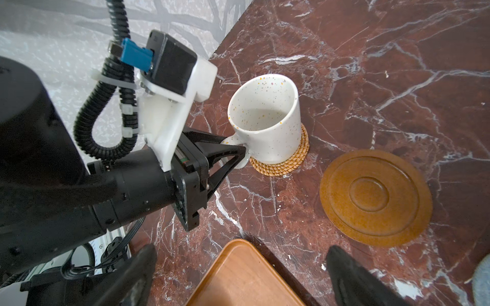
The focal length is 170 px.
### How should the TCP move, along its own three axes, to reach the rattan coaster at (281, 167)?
Right 7.2 centimeters, down 5.6 centimeters, forward 17.7 centimeters.

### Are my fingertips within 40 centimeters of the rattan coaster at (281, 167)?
Yes.

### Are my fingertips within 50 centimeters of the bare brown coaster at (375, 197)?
Yes.

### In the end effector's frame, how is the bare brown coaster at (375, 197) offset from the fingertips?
Right 17.0 centimeters, down 5.1 centimeters, forward 10.3 centimeters.

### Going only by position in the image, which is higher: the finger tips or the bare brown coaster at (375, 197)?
The bare brown coaster at (375, 197).

